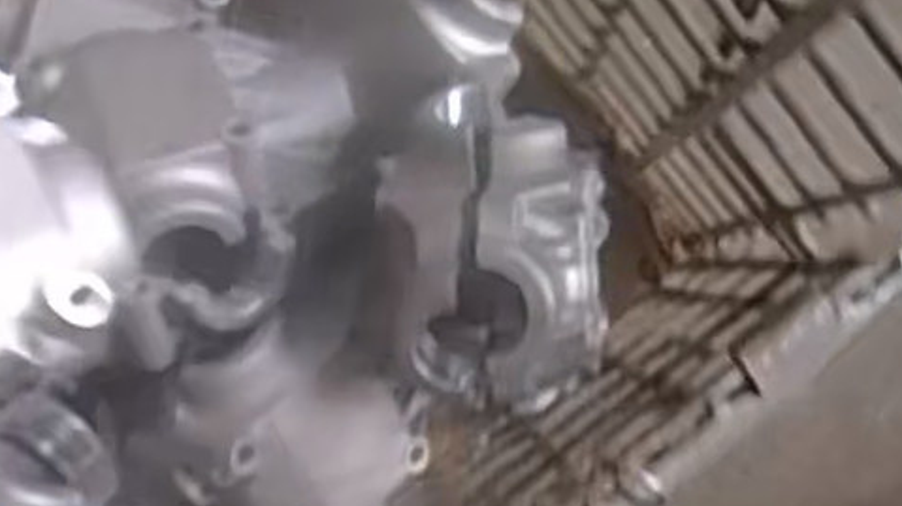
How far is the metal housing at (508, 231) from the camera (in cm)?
68.3
